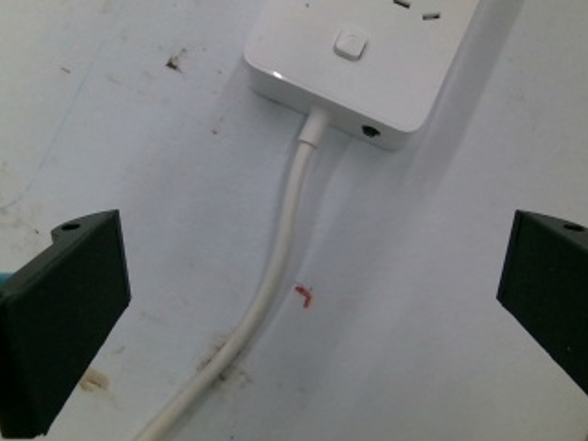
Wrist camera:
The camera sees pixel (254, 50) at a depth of 0.18 metres.
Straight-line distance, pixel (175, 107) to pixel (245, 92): 0.04 metres.
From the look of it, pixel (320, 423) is 0.19 metres from the camera.
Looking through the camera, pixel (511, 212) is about 0.20 metres away.
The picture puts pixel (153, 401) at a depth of 0.19 metres.
